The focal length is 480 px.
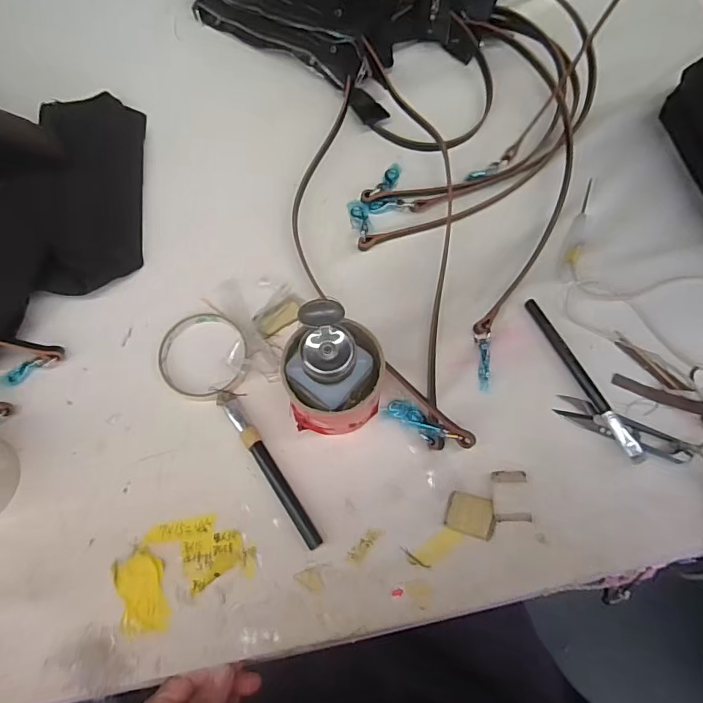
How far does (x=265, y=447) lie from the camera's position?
0.415 m

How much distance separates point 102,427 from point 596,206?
518 millimetres

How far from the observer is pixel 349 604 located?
0.375 m

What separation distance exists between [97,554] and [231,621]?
0.398ft

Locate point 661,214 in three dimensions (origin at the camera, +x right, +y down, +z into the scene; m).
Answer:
(0.302, -0.134, 0.489)

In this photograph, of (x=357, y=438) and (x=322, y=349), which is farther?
(x=357, y=438)

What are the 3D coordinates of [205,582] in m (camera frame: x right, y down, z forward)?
(-0.117, 0.184, 0.378)

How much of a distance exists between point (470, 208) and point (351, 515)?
0.315 metres

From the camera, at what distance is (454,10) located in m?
0.551

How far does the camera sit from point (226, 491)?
403 mm

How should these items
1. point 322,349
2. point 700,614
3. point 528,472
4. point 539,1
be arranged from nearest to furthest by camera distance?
point 322,349 → point 528,472 → point 539,1 → point 700,614

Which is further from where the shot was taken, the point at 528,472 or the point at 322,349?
the point at 528,472

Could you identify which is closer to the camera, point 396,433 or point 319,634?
point 319,634

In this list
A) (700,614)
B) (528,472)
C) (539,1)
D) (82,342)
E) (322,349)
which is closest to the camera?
(322,349)

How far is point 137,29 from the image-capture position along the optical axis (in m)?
0.611

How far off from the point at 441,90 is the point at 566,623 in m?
1.023

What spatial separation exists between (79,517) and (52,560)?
3.7cm

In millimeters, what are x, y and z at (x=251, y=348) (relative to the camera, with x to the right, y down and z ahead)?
(-94, -3, 449)

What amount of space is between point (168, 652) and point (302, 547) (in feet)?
0.410

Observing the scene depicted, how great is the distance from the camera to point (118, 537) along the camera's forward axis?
0.385 meters

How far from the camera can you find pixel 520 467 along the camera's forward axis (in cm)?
40.3

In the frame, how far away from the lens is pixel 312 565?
0.384m

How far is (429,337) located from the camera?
43.9cm
